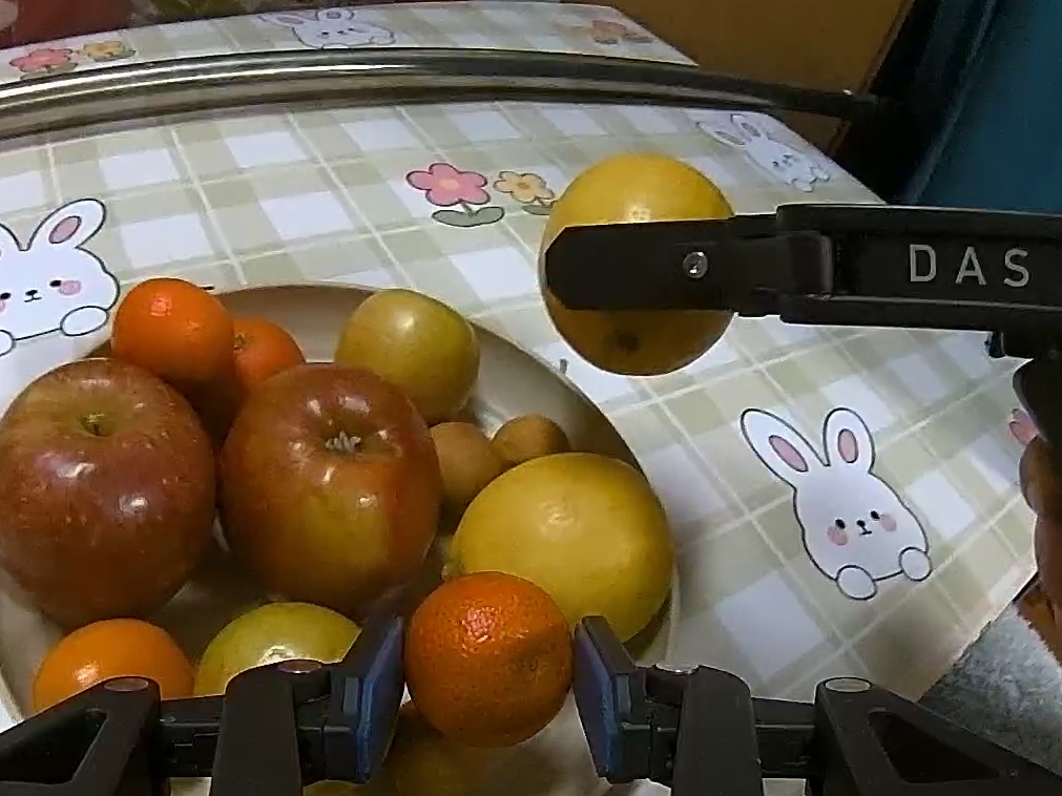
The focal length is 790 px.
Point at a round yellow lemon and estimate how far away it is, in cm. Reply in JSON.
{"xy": [578, 525], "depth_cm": 19.1}
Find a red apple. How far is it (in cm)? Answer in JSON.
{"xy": [99, 459], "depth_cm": 16.2}
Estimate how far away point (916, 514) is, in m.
0.30
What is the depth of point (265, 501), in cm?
17.5
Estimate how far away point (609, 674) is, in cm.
11.4
